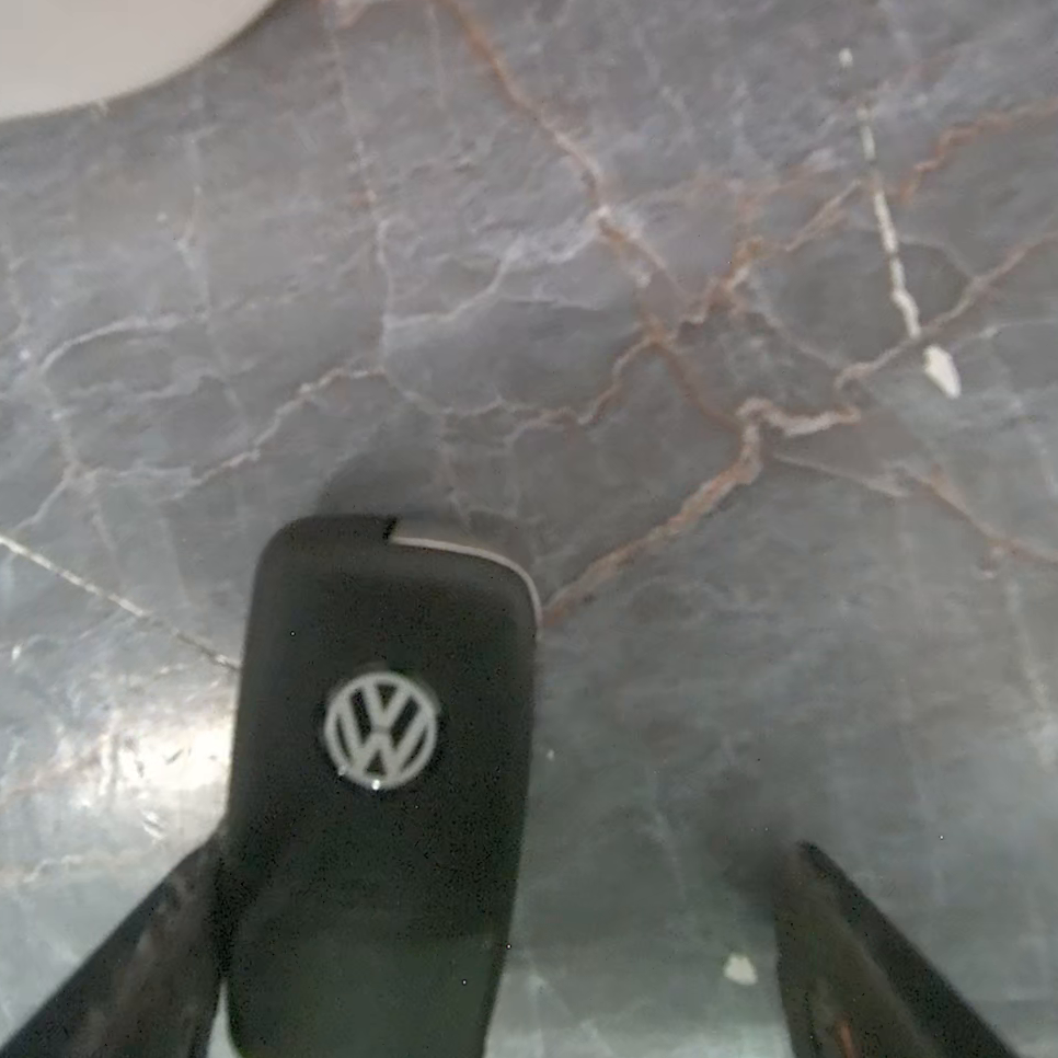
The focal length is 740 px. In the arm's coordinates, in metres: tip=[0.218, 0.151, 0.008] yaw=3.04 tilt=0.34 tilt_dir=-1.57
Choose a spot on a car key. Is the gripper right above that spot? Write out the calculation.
Car key: pixel (386, 708)
Spot straight below the gripper: (509, 857)
Error right in the image ≈ -0.013 m
Error up in the image ≈ 0.026 m
Image right, in the arm's axes = (cos(yaw), sin(yaw)) = (cos(3.04), sin(3.04)) = (-0.995, 0.101)
Image up, in the arm's axes = (-sin(yaw), cos(yaw)) = (-0.101, -0.995)
Move = error right × image right + error up × image up = -0.013 × (-0.995, 0.101) + 0.026 × (-0.101, -0.995) = (0.010, -0.027) m
Goal = tip + move = (0.218, 0.151) + (0.010, -0.027) = (0.228, 0.124) m
Length of the move = √(0.010² + (-0.027)²) = 0.029 m
Lined up (within 0.02 m)? 0.029 ≥ 0.02, so no
